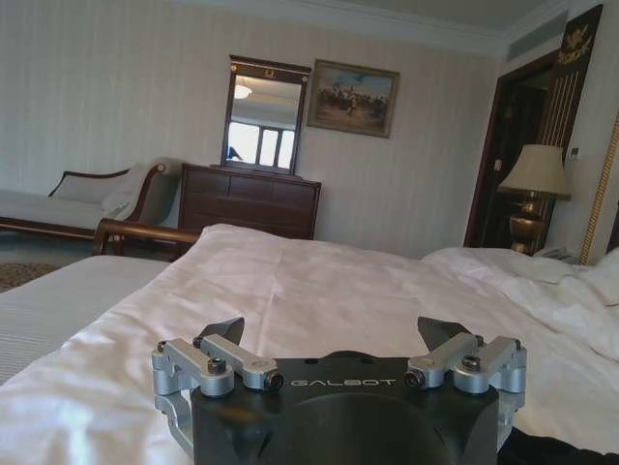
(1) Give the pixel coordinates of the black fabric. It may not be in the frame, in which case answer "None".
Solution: [566, 450]
